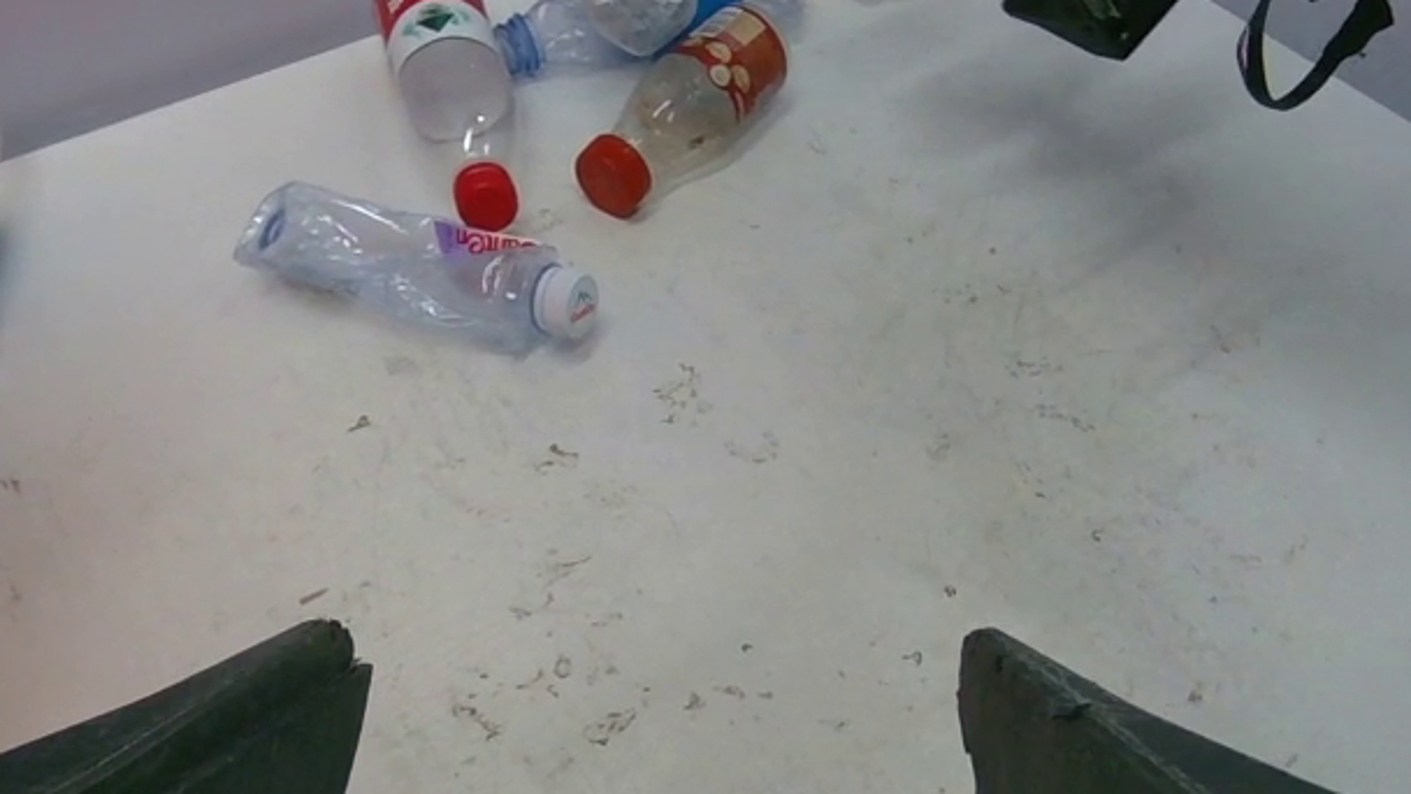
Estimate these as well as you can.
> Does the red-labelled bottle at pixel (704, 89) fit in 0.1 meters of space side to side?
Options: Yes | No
Yes
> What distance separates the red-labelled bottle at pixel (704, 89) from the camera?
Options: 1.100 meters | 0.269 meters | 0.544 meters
0.544 meters
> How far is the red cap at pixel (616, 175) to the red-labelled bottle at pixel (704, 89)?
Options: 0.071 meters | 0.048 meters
0.071 meters
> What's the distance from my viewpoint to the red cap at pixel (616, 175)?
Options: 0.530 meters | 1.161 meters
0.530 meters
